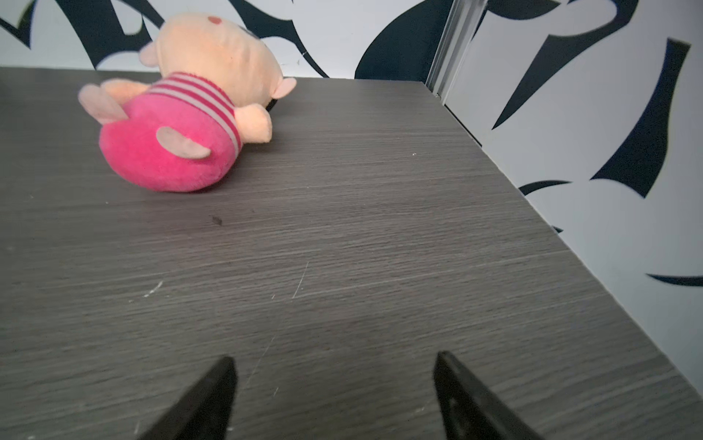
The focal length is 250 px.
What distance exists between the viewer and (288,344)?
0.478ft

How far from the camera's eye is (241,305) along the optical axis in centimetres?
15.6

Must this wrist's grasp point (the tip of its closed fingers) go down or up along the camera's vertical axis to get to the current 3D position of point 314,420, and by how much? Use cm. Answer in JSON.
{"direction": "down", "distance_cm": 4.4}

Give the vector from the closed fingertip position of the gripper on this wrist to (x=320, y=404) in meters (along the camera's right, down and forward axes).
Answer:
(-0.007, 0.039, 0.035)

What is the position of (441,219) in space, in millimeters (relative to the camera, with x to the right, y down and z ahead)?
(98, -2, 232)

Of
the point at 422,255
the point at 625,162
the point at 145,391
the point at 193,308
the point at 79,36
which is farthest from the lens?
the point at 79,36

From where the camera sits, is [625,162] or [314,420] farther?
[625,162]

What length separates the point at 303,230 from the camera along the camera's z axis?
0.20m

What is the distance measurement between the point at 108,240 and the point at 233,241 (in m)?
0.08

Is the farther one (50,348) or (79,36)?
(79,36)

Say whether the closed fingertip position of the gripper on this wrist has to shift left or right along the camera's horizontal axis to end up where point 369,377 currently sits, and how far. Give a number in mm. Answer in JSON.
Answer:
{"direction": "right", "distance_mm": 20}

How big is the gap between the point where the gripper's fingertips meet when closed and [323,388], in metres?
0.05

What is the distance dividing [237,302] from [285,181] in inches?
4.53

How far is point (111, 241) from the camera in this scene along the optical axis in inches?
6.79

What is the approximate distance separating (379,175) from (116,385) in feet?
0.79

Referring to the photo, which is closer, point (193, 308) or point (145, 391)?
point (145, 391)

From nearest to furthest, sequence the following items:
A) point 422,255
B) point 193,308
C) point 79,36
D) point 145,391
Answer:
point 145,391 < point 193,308 < point 422,255 < point 79,36

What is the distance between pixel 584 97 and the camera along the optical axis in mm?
264

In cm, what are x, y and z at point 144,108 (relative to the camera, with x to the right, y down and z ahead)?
(-12.9, -7.1, 16.5)

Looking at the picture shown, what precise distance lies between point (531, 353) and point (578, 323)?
0.06m

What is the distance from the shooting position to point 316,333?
0.498 feet

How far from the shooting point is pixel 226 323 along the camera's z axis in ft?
0.49

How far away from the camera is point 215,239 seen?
0.18m

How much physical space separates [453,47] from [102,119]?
1.615 feet

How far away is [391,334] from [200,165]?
0.17m

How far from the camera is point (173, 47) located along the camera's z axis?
204mm

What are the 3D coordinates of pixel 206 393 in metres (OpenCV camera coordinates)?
(-0.039, 0.048, 0.074)
